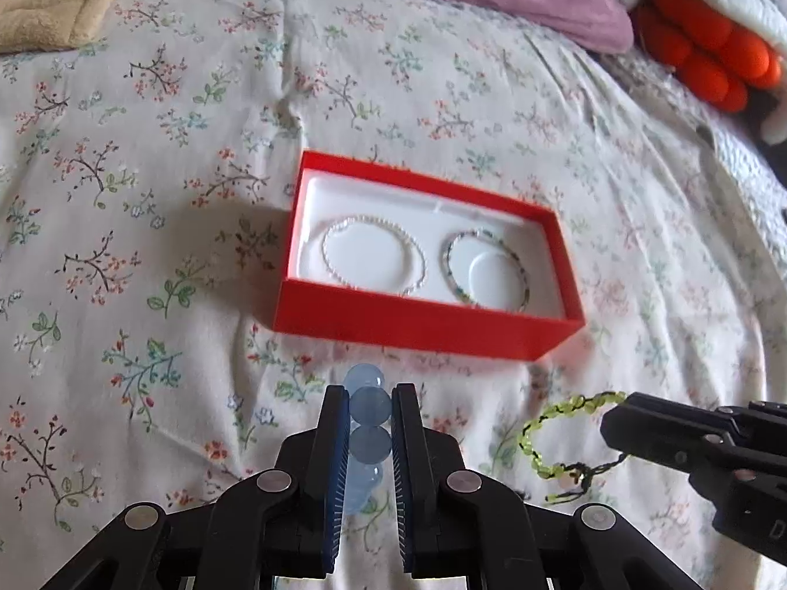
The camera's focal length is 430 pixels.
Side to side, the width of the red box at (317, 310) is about 10.9 cm.
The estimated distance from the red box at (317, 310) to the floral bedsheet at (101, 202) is 17.6 cm.
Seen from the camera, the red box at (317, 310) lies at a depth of 22.0 cm.
